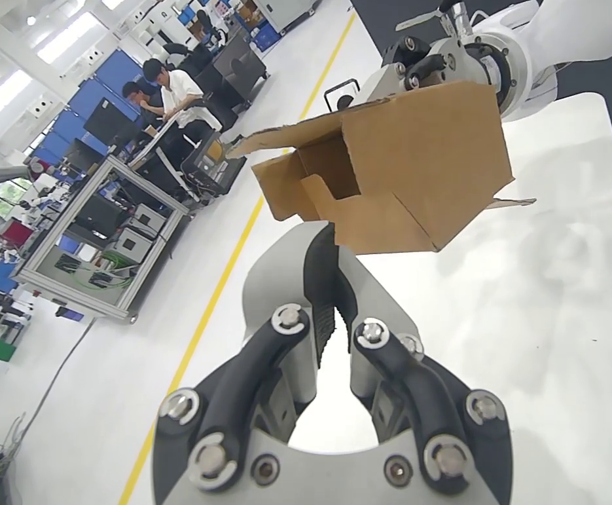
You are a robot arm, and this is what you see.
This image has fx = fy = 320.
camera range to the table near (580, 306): 31 cm.
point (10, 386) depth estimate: 425 cm.
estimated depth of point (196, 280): 241 cm.
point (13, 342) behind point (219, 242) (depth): 271 cm.
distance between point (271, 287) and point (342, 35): 399 cm.
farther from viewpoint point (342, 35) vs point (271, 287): Point (342, 35).
